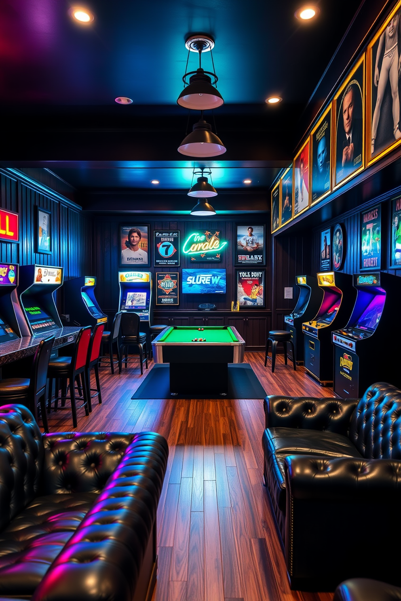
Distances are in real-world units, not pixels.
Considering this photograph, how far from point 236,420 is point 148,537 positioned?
117 inches

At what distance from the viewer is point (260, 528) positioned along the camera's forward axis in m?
2.32

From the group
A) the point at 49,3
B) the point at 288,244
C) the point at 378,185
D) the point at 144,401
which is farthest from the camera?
the point at 288,244

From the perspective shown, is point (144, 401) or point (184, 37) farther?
point (144, 401)

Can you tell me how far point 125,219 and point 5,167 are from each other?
12.7ft

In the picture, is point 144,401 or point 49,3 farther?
point 144,401

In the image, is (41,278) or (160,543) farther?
(41,278)

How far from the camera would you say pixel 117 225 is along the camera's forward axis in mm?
8641

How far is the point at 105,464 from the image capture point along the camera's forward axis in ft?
6.31

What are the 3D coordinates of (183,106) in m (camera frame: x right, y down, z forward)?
(-0.14, -1.58, 3.01)

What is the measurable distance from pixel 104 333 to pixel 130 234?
2.75 meters

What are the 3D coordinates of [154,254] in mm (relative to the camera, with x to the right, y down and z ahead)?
(-1079, -1069, 8648)

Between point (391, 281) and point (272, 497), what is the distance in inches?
99.9

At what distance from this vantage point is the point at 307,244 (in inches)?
313

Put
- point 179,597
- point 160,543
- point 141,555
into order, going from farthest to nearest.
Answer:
1. point 160,543
2. point 179,597
3. point 141,555

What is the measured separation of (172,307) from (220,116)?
481 cm

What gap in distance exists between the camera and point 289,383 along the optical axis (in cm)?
566

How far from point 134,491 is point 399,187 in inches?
157

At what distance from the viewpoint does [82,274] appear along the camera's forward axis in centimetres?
802

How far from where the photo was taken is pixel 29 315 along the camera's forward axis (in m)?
5.07

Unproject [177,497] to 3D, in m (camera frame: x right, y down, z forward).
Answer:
(-0.16, 1.42, 2.68)

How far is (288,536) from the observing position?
1809mm

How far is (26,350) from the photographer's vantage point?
363 cm
